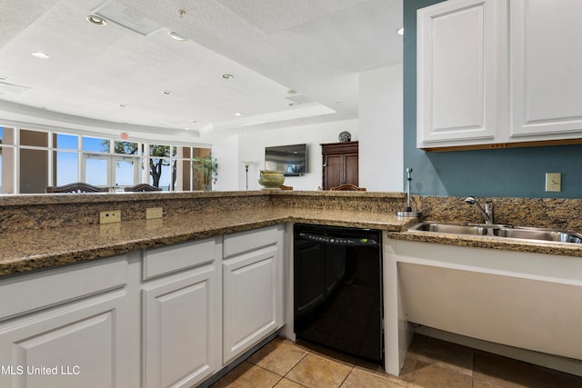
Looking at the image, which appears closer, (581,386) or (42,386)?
(42,386)

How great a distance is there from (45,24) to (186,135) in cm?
611

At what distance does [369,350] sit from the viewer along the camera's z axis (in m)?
1.70

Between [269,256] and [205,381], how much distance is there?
74cm

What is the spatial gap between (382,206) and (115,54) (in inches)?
147

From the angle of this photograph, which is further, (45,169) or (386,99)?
(45,169)

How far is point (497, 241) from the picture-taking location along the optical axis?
1.36 m

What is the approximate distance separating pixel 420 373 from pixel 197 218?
1.63 meters

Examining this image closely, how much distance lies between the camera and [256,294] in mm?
1771

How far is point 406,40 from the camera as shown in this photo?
7.11 feet

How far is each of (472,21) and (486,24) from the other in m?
0.08

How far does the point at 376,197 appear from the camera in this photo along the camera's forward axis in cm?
221

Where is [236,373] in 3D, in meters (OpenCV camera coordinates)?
(-0.31, 1.04, 1.69)

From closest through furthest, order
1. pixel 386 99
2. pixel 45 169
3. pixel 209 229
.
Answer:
1. pixel 209 229
2. pixel 386 99
3. pixel 45 169

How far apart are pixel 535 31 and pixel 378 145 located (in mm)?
2289

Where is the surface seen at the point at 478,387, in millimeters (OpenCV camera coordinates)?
(1018, 1050, 1582)

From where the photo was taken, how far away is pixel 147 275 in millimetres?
1188

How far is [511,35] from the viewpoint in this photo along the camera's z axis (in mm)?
1578

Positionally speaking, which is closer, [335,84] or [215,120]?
[335,84]

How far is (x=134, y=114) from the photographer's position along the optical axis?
6852 mm

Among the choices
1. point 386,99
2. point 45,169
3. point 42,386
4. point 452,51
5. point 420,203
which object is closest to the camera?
point 42,386

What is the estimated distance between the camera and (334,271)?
1.77 metres

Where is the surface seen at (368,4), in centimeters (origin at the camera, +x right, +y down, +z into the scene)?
(64, -156, 239)
